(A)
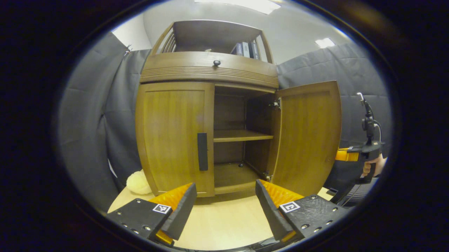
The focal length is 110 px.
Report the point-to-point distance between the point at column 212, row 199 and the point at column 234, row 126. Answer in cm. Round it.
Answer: 58
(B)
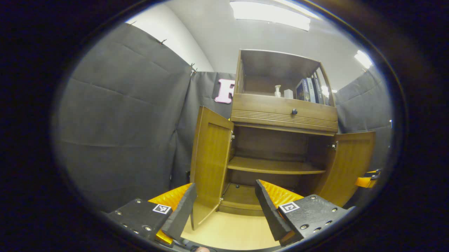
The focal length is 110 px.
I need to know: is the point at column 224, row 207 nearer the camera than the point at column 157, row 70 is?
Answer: Yes.
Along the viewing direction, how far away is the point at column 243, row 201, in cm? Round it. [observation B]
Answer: 48
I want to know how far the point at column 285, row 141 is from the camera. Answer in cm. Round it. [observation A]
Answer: 41
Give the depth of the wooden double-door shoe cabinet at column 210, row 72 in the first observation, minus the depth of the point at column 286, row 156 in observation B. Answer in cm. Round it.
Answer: -40
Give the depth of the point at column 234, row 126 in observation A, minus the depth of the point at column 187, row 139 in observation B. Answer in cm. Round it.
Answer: -20
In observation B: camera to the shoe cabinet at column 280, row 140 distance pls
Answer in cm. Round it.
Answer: 77
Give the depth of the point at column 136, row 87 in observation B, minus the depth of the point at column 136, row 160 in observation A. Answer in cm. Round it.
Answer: -13
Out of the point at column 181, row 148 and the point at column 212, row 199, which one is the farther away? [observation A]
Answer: point at column 212, row 199
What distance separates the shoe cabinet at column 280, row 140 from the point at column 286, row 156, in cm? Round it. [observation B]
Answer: 16
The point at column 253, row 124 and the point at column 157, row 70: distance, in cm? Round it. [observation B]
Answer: 95
